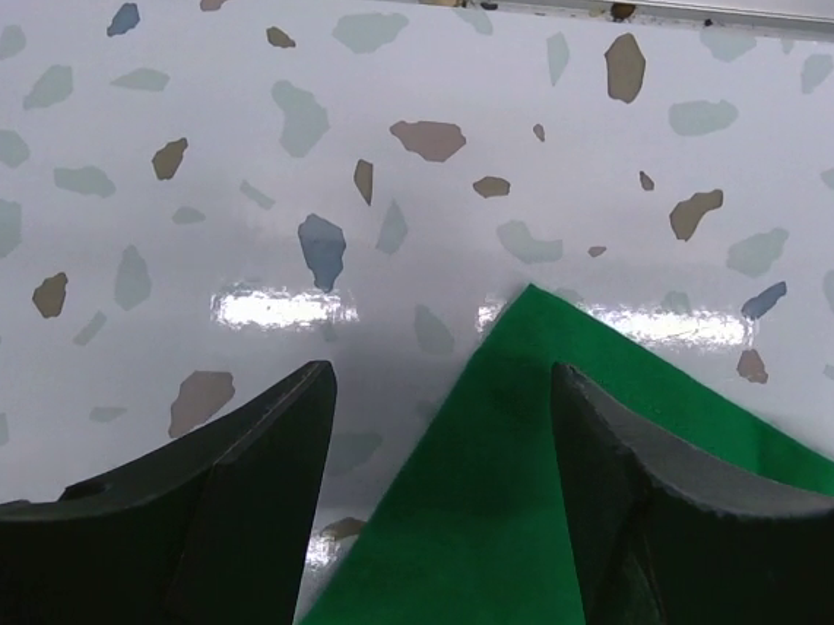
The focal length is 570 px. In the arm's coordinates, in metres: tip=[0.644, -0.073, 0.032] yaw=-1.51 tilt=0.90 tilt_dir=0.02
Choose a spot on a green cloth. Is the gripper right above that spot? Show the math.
Green cloth: at (465, 545)
Spot straight below the gripper: (440, 368)
Offset right in the image ≈ 0.007 m
Offset up in the image ≈ -0.050 m
Image right, in the arm's axes = (cos(yaw), sin(yaw)) = (cos(-1.51), sin(-1.51)) = (0.061, -0.998)
Image up, in the arm's axes = (-sin(yaw), cos(yaw)) = (0.998, 0.061)
Move = offset right × image right + offset up × image up = 0.007 × (0.061, -0.998) + (-0.050) × (0.998, 0.061) = (-0.049, -0.010) m
New position = tip + move = (0.644, -0.073) + (-0.049, -0.010) = (0.595, -0.083) m
Length of the move = √((-0.049)² + (-0.010)²) = 0.050 m
Lined up (within 0.02 m)? 0.050 ≥ 0.02, so no
